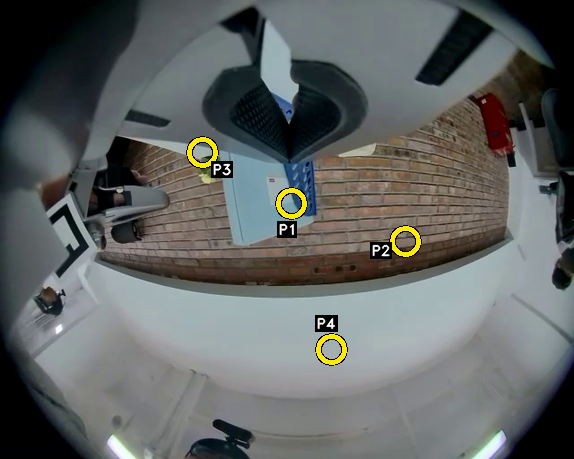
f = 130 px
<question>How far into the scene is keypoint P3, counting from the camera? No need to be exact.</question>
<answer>42 cm.</answer>
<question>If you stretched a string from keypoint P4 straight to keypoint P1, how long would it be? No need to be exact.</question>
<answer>85 cm.</answer>
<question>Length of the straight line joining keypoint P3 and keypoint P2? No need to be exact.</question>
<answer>105 cm.</answer>
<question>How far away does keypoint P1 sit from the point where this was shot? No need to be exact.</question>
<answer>31 cm.</answer>
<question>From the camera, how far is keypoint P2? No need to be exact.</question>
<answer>60 cm.</answer>
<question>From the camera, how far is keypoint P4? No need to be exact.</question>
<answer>61 cm.</answer>
